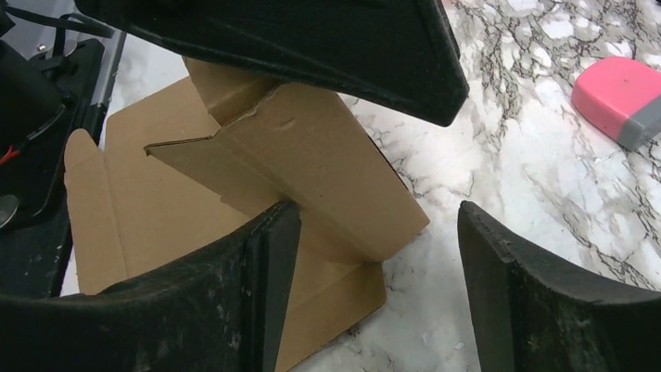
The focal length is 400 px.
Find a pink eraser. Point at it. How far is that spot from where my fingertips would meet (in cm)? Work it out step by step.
Where the fingertips would meet: at (376, 210), depth ≈ 14.9 cm
Pink eraser: at (629, 100), depth ≈ 22.0 cm
Ahead = object depth − fingertip depth = 22.0 − 14.9 = 7.1 cm
Right of the fingertips ≈ 13.7 cm
Down from the fingertips ≈ -5.1 cm
Distance = √(ahead² + right² + down²) = √(7.1² + 13.7² + (-5.1)²) = 16.3 cm
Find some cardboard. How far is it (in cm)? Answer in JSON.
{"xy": [264, 142], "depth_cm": 11.7}
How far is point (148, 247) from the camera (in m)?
0.243
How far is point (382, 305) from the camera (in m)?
0.202
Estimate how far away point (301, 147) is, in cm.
12.7
